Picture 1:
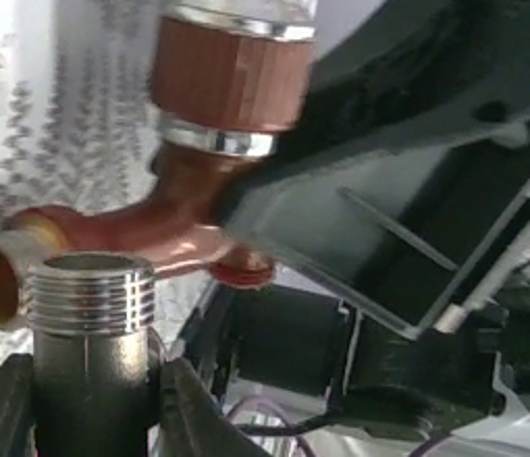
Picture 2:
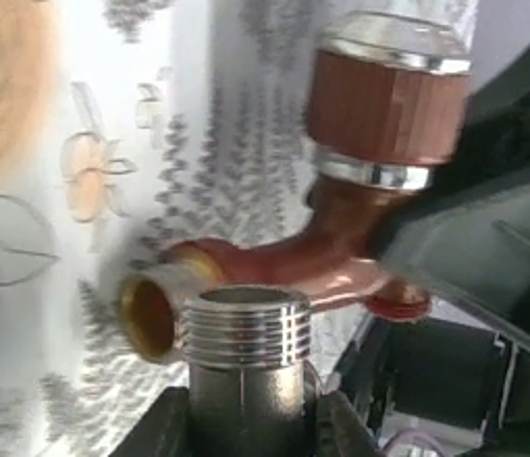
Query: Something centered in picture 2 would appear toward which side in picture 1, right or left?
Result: left
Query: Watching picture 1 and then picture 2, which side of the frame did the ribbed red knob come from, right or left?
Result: left
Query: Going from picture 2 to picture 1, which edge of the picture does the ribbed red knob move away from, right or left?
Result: right
